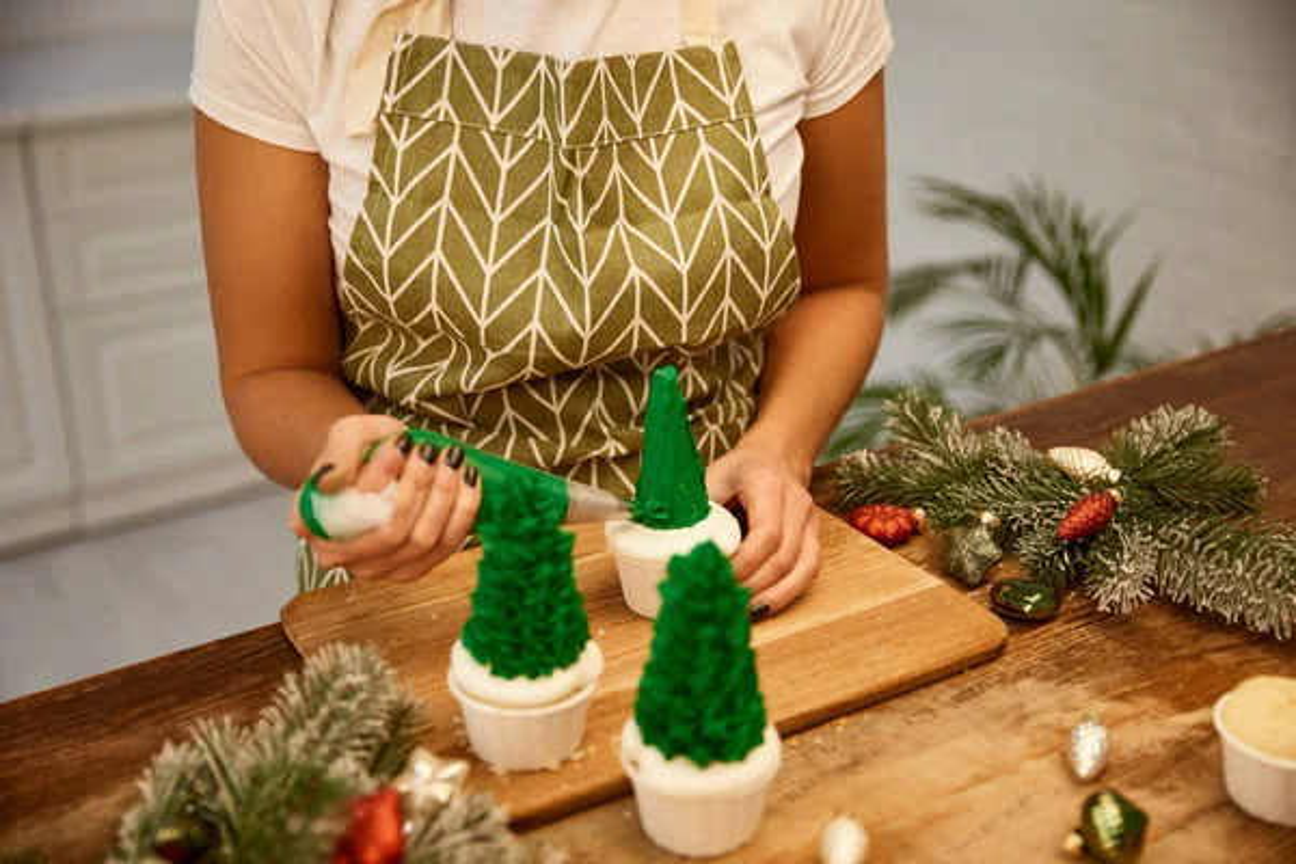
**the frosted tree cupcake at (700, 716) how wide
A rough figure will do.**
7cm

**Which has the bigger maximum extent, the wooden cutting board or the frosted tree cupcake at (700, 716)?**
The wooden cutting board

**Of the white cupcake liner at (700, 802) and the wooden cutting board, which one is farther from the camera?**
The wooden cutting board

**How far away does the frosted tree cupcake at (700, 716) sit from the point where this was shot? A rough figure will do.**
116cm

